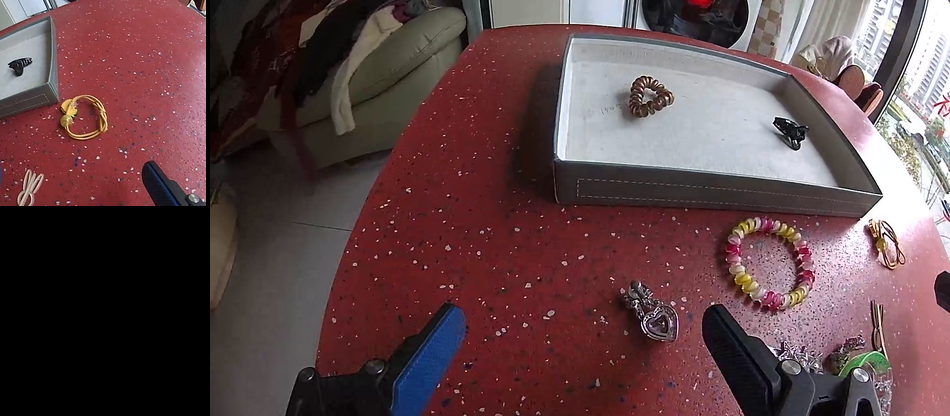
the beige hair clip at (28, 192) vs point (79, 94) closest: The beige hair clip at (28, 192).
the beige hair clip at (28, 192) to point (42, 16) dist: 45 cm.
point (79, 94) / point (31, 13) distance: 132 cm.
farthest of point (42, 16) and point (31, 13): Point (31, 13).
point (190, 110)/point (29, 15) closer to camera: Point (190, 110).
